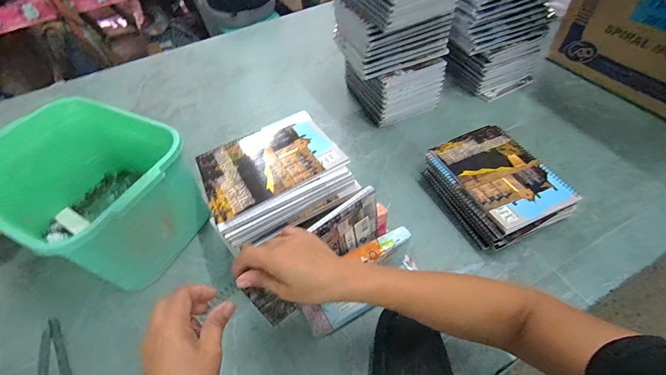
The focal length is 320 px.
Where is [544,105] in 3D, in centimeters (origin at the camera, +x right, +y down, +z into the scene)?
(51.4, -19.9, 77.5)

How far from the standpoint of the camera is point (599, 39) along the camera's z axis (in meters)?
0.773

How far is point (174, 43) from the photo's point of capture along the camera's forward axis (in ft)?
7.109

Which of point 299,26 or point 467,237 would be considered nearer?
point 467,237

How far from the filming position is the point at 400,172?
66.9 centimetres

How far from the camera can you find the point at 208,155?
0.510 m

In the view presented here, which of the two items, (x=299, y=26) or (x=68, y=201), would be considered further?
(x=299, y=26)

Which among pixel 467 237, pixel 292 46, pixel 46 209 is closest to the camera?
pixel 467 237

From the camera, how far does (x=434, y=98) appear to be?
754 millimetres

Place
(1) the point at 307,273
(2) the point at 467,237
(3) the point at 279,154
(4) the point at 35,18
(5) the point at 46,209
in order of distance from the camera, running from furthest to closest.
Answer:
(4) the point at 35,18, (5) the point at 46,209, (2) the point at 467,237, (3) the point at 279,154, (1) the point at 307,273

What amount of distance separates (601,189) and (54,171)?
3.488 feet

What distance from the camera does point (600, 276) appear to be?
509 mm

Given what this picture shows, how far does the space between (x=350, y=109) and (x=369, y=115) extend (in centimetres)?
6.3

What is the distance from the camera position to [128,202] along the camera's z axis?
0.431 meters

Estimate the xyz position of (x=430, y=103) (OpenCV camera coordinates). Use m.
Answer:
(0.231, -0.198, 0.758)

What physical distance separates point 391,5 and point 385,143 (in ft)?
0.907

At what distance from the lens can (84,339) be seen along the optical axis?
501 mm

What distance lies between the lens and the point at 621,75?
2.506ft

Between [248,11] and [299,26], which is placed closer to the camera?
[299,26]

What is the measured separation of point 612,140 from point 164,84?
119.4 cm

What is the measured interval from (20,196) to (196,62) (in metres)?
0.640

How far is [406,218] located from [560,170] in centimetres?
34.3

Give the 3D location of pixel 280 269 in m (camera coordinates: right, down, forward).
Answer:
(-0.052, 0.081, 0.316)
